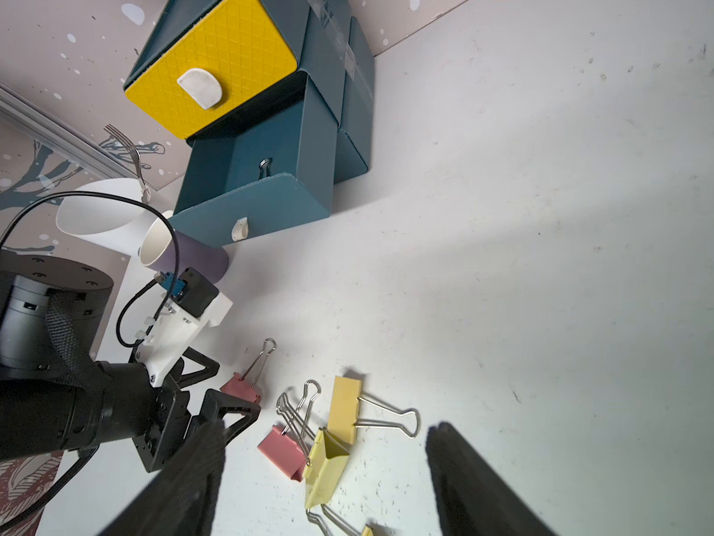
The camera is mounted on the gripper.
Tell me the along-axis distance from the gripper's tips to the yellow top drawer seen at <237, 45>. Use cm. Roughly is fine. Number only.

25

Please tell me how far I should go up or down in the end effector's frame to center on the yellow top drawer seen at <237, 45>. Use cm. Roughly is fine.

13 up

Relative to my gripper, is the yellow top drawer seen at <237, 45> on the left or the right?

left

